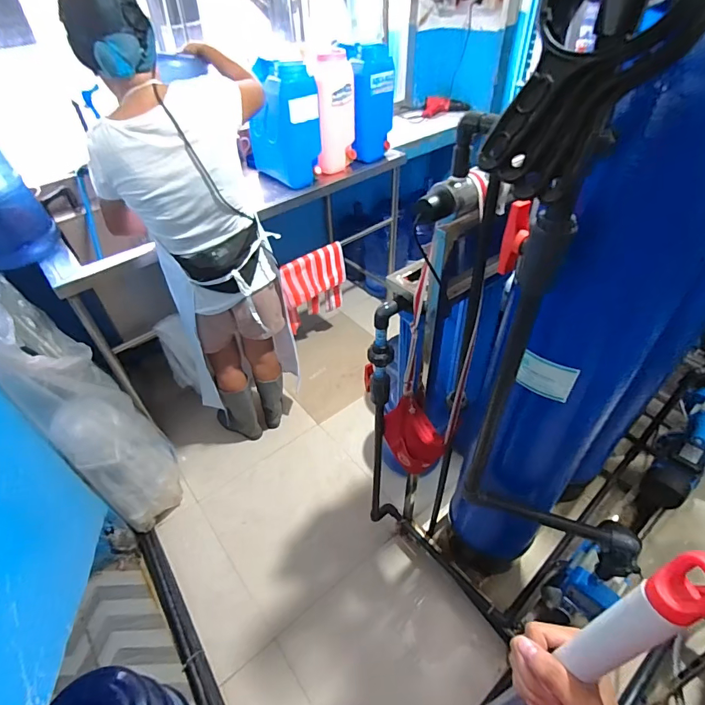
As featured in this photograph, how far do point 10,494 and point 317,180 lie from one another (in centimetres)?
144.0

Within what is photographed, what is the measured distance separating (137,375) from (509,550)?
1.569 meters

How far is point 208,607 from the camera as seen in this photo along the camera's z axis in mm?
1294

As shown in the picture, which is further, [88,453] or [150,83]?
[88,453]

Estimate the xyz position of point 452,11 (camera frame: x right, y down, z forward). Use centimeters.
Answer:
(51.8, -177.9, 219.4)

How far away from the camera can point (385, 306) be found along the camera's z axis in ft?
2.878

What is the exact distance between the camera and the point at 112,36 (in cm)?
86.8

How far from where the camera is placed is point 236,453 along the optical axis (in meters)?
1.734

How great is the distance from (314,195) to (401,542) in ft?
4.650

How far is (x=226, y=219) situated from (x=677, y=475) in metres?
1.637

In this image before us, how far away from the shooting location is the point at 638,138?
0.499 meters

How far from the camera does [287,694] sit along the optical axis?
1.145 m

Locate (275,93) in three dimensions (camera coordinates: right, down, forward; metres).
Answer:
(-0.271, -0.901, 1.449)

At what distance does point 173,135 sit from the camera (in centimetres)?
96.1

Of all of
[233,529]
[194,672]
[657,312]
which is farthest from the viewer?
[233,529]

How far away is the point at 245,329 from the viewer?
135.6 cm

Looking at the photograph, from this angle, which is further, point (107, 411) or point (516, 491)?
point (107, 411)

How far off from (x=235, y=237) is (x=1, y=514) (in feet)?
2.643

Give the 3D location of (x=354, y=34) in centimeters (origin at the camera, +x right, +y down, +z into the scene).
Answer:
(0.6, -157.2, 206.9)

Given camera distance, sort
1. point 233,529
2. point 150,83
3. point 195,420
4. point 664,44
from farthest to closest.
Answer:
point 195,420
point 233,529
point 150,83
point 664,44

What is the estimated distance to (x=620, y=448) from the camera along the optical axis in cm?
172.5

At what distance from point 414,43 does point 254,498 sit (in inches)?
97.26

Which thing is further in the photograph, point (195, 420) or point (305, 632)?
point (195, 420)
